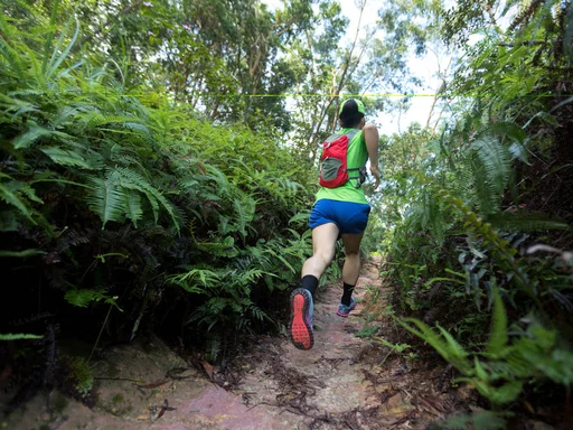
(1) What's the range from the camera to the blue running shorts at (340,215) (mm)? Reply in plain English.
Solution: In camera coordinates, the blue running shorts at (340,215) has a depth of 2267 mm.
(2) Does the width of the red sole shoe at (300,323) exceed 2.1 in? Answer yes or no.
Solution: Yes
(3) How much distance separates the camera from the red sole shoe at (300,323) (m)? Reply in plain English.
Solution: The range from the camera to the red sole shoe at (300,323) is 1.838 m.
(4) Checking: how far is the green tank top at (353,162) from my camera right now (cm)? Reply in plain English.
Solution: The green tank top at (353,162) sits 233.8 cm from the camera.
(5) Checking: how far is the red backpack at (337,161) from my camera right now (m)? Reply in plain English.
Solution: The estimated depth of the red backpack at (337,161) from the camera is 2.334 m.
